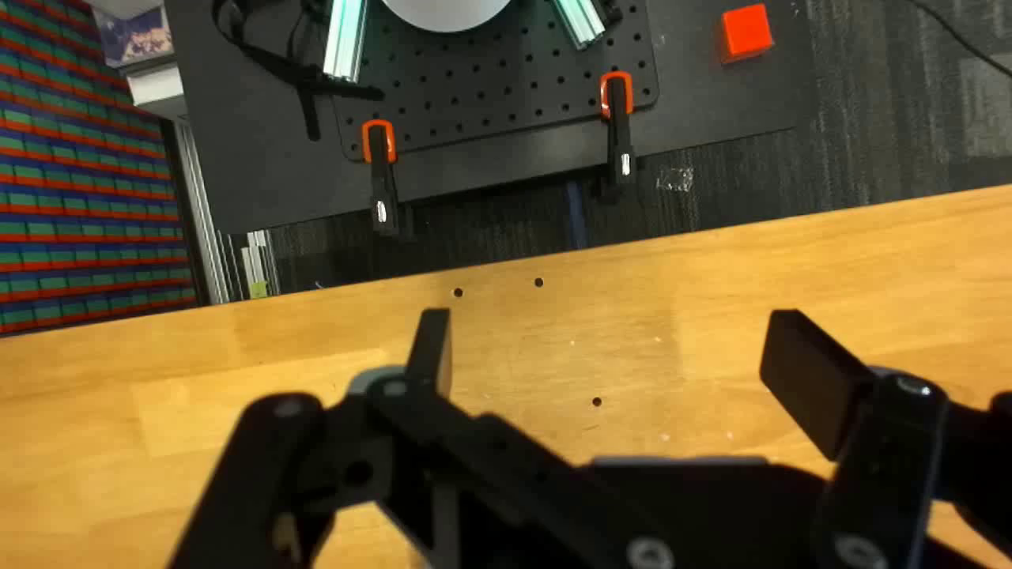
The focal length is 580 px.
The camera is 22.4in above the tabletop.
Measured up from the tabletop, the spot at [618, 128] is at 0.7in.
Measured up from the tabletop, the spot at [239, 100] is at 0.0in.
